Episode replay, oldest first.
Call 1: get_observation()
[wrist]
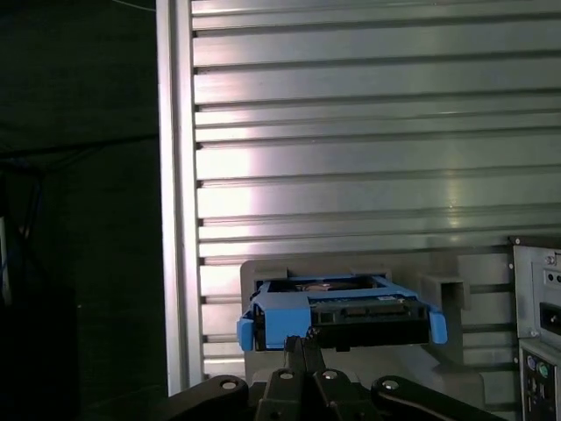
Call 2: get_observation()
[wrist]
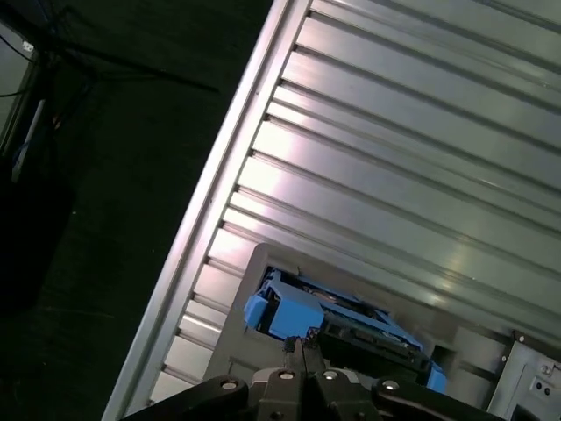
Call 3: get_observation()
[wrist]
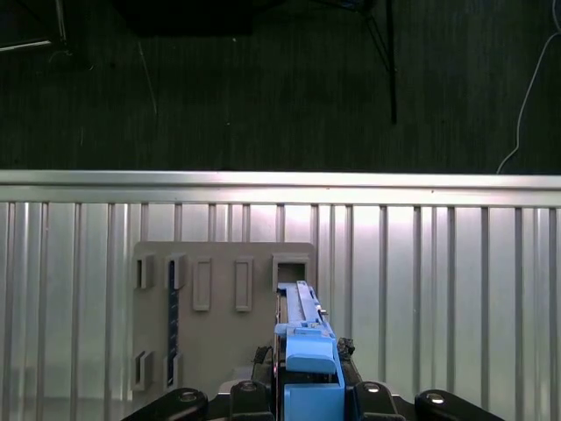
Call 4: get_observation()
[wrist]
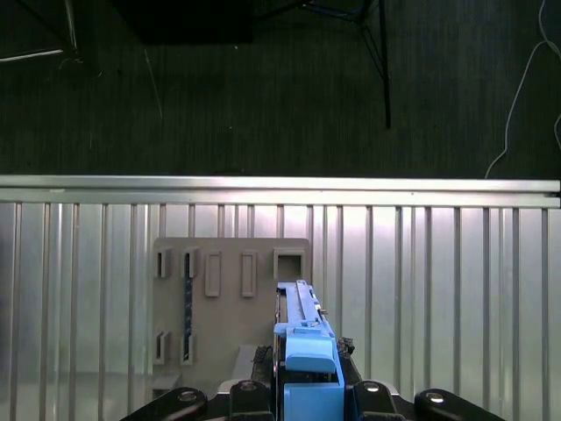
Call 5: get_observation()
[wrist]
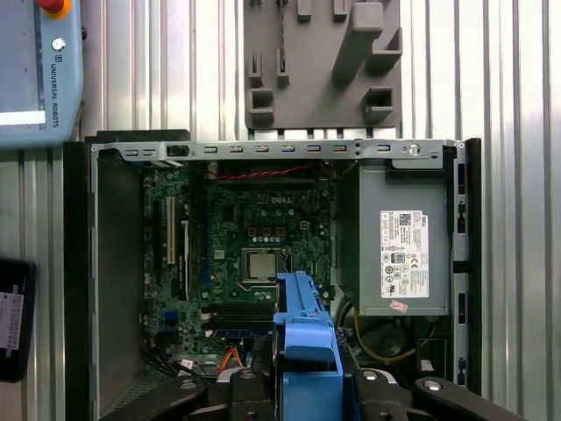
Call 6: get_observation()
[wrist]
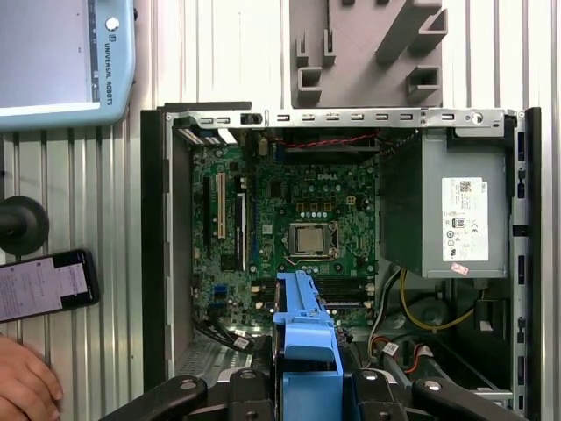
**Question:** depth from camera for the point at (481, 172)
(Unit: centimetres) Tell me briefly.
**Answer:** It's 31.9 cm away.

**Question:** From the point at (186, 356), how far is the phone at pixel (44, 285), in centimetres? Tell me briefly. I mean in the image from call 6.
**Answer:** Roughly 23.2 cm.

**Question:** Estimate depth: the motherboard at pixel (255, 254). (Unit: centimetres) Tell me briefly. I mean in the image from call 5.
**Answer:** 44.5 cm, roughly.

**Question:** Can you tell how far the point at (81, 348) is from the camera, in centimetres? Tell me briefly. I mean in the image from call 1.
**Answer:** Looks like 113.6 cm.

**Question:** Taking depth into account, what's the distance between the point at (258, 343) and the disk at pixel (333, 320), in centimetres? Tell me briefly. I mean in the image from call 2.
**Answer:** Around 16.4 cm, point to point.

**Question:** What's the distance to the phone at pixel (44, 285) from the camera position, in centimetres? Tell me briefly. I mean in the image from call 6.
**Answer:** 47.2 cm, roughly.

